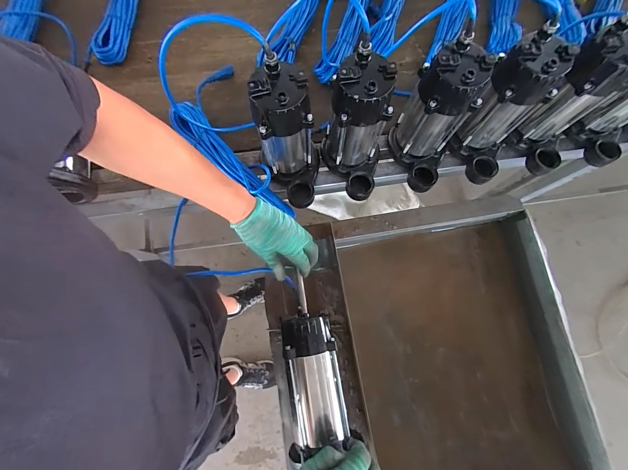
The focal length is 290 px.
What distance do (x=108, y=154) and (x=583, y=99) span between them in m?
0.764

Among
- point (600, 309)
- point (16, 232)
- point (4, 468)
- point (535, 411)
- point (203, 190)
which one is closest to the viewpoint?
point (4, 468)

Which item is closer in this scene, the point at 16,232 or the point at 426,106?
the point at 16,232

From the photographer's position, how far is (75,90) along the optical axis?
0.948 feet

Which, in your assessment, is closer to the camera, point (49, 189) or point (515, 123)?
point (49, 189)

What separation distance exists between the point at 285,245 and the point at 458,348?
0.548m

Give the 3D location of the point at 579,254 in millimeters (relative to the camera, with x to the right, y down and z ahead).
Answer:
(1315, 95, 1445)

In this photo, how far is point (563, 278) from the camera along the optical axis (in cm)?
146.5

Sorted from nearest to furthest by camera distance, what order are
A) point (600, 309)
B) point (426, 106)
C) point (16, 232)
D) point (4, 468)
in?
point (4, 468)
point (16, 232)
point (426, 106)
point (600, 309)

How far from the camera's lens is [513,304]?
71.4 cm

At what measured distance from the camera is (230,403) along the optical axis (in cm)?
68.4

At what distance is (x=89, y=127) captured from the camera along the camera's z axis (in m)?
0.299

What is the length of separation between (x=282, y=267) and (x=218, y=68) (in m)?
0.516

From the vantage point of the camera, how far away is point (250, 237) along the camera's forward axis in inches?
18.59

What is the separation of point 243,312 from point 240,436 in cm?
51.6

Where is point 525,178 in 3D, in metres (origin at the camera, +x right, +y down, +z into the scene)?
(0.770, -0.207, 1.063)

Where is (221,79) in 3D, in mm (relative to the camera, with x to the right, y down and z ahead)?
(-218, -366, 688)

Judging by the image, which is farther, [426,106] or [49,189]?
[426,106]

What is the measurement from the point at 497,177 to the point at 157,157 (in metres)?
1.167

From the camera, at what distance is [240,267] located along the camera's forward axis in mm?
1416

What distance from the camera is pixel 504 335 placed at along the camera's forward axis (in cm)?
70.0

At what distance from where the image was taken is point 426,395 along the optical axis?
69.4 centimetres

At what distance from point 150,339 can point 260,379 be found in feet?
3.447
